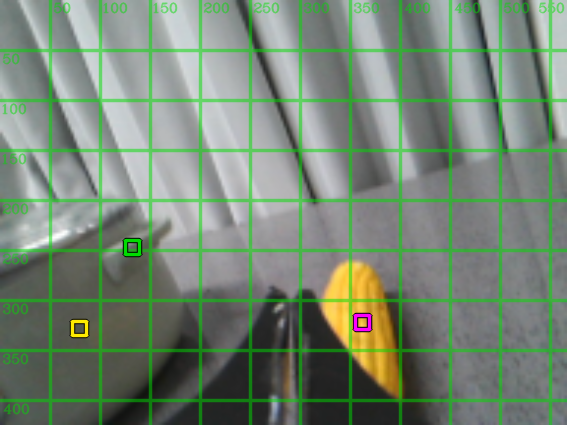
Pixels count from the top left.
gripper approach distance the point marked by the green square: 200 millimeters
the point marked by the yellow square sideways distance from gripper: 145 millimeters left
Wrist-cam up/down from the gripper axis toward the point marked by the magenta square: Down
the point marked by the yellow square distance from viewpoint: 309 millimeters
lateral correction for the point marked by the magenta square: Right
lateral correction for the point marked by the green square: Left
